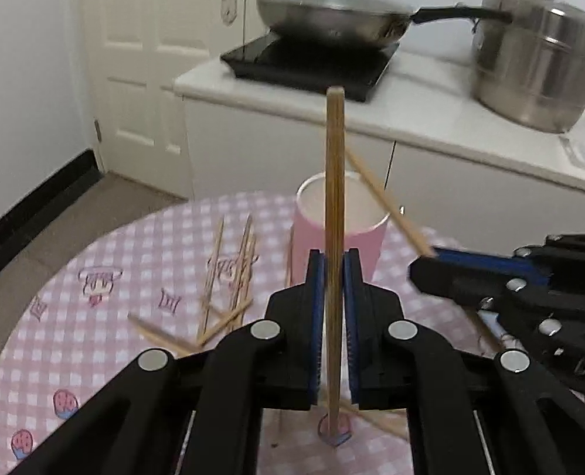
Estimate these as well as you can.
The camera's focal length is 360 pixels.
The spot at (332, 218) lies at roughly 11cm from the camera.
The spot at (437, 183) appears at a camera distance of 52cm.
The z-distance from the camera to the spot at (509, 247) is 54cm.
The distance between the lens and the spot at (531, 67) is 45cm.
The spot at (509, 247) and the spot at (136, 347) sit about 57cm from each other.
The distance from the camera to the spot at (78, 320) is 32cm.
The camera is separated from the spot at (464, 159) by 48cm.
